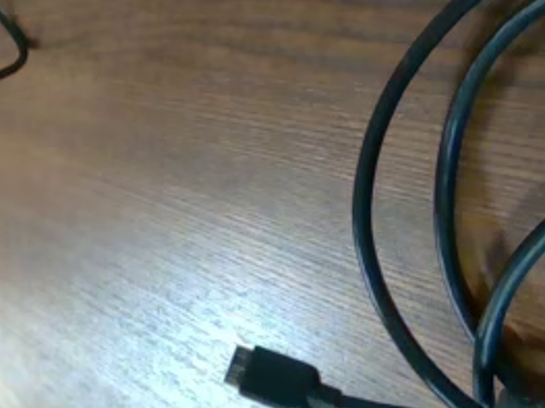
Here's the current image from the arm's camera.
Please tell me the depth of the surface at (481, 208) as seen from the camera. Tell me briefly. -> Looks like 20.8 centimeters.
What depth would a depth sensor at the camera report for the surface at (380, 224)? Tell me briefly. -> Looks like 23.2 centimeters.
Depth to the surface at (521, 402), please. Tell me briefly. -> 9.6 centimeters or so.
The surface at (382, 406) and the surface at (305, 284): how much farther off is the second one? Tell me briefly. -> 3.9 centimeters farther.
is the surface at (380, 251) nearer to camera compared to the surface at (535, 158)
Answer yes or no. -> No
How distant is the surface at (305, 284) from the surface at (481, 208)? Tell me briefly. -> Roughly 7.3 centimeters.
